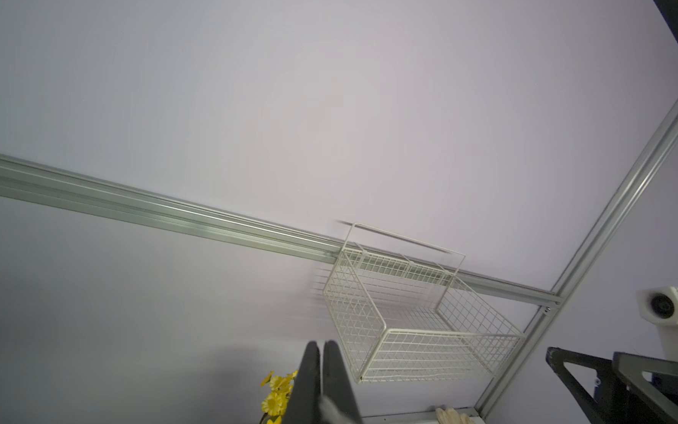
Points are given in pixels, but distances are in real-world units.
how far the spot at pixel (168, 138) from the spot at pixel (95, 84)
=> 3.1 in
Find the distance between the spot at pixel (572, 66) and the camera.
=> 18.4 in
How far off is the spot at pixel (111, 238) from whoever took this picture?
=> 12.2 in
Could you estimate how far the spot at pixel (246, 193) is from the camera?
=> 13.7 in
Can you tell how far the spot at pixel (168, 138) is from the camera?
=> 11.5 in
How far are the spot at pixel (130, 183) and the spot at pixel (111, 238) from each other?
=> 2.9 in
